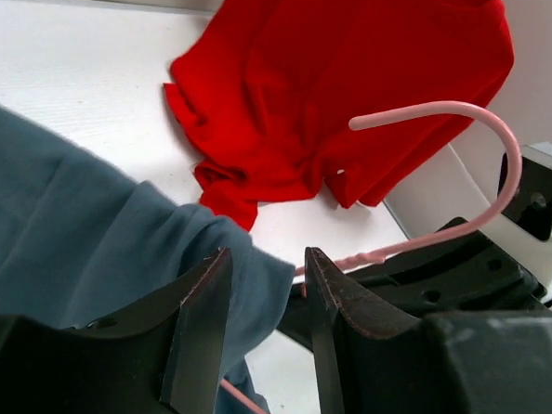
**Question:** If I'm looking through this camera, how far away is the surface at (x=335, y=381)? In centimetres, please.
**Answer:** 7.2

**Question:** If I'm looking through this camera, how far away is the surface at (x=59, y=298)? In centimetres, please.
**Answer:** 19.7

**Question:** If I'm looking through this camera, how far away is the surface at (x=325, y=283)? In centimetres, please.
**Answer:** 10.0

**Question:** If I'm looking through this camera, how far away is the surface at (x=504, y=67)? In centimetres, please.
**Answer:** 42.8

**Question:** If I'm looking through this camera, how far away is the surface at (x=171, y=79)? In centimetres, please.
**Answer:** 55.3

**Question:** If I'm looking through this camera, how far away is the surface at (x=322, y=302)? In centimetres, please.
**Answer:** 9.3

